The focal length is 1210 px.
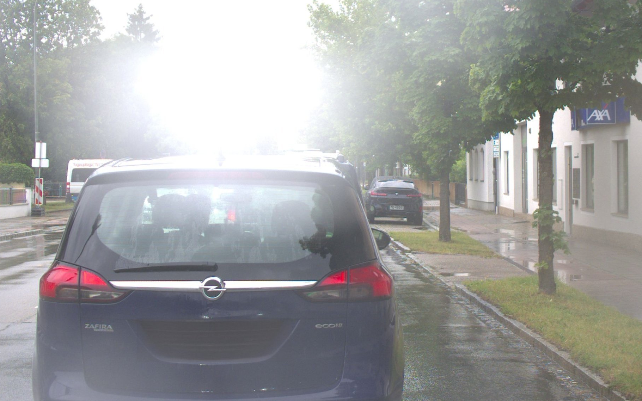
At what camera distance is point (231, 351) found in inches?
211

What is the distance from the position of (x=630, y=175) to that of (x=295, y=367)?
22386mm

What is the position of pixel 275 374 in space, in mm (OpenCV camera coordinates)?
(-200, 754, 5279)

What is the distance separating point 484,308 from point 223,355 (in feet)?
32.2

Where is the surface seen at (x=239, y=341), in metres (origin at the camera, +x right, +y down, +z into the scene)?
(-0.36, 0.63, 5.37)

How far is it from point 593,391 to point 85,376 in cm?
467

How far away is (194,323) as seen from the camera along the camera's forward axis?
5.32 m

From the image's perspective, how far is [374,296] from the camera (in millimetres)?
5507

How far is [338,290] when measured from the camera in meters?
5.37

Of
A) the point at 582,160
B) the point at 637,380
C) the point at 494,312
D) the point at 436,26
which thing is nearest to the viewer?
the point at 637,380

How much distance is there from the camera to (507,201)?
5173 cm

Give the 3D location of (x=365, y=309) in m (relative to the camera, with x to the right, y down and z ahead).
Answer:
(0.20, 0.49, 5.45)

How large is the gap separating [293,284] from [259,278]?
0.18 metres

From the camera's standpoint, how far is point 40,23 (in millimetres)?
55004

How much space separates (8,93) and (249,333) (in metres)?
49.9

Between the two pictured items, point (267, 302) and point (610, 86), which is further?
point (610, 86)

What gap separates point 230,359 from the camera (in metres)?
5.36

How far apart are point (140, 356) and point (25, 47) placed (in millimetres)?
51420

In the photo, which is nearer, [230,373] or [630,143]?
[230,373]

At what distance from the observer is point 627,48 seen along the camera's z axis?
13.6m

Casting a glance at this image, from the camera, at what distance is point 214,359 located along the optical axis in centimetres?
527

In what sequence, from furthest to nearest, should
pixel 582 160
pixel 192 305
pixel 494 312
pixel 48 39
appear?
1. pixel 48 39
2. pixel 582 160
3. pixel 494 312
4. pixel 192 305

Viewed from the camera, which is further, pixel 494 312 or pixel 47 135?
pixel 47 135
